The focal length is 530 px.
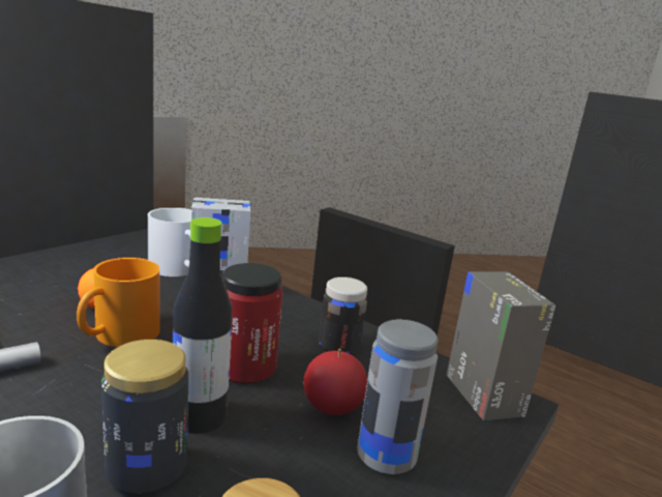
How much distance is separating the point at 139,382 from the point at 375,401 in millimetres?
223

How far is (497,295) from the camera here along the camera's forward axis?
2.051ft

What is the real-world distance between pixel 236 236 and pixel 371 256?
1.798 m

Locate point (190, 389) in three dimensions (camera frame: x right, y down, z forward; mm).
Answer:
(-147, 148, 558)

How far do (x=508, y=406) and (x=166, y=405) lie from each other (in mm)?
414

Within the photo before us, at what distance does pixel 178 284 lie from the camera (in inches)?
36.54

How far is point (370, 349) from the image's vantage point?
78.6 cm

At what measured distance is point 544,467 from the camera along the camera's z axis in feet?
6.431

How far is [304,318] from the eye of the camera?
0.858 metres

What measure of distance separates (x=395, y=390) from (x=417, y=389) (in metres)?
0.021

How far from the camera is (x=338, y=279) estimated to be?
30.31 inches

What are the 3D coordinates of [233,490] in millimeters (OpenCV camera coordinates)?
(-63, 157, 346)

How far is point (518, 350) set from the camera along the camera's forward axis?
0.624 metres

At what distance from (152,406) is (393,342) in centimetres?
22.2

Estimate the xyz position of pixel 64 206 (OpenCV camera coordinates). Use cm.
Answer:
(-50.5, -7.9, 101.6)

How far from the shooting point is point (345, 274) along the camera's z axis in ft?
9.004

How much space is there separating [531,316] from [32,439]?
0.509 metres

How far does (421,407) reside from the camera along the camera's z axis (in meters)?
0.523
